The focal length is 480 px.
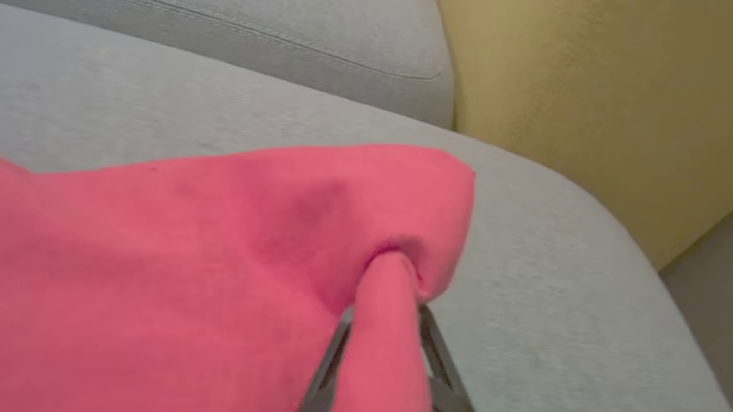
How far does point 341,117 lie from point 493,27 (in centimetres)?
28.2

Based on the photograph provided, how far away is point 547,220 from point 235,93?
0.198 meters

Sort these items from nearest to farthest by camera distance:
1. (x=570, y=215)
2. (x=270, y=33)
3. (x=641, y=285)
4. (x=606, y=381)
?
(x=606, y=381), (x=641, y=285), (x=570, y=215), (x=270, y=33)

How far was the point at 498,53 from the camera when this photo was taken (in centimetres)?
48.8

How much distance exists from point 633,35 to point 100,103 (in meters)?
0.374

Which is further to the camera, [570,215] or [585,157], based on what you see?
[585,157]

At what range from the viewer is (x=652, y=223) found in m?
0.504

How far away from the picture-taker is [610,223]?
13.46 inches

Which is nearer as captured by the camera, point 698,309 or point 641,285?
point 641,285

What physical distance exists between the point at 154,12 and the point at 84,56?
173 millimetres

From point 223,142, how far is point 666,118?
382mm

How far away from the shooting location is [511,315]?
0.693 feet

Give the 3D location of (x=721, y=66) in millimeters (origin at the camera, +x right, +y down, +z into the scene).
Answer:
(285, -113, 388)

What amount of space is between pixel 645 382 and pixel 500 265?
0.295 feet

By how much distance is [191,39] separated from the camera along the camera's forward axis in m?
0.411

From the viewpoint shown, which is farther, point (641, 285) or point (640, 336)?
point (641, 285)

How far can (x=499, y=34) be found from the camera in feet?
1.614

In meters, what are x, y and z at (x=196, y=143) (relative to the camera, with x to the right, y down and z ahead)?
(-0.076, -0.027, 0.222)

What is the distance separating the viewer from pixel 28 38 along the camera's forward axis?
0.815 ft

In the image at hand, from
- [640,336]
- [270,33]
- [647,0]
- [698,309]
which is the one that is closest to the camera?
[640,336]

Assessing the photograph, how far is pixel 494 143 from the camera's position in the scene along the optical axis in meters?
0.483

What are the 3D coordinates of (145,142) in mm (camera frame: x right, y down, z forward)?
(-93, -26, 210)

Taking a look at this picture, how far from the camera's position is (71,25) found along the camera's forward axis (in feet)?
0.907
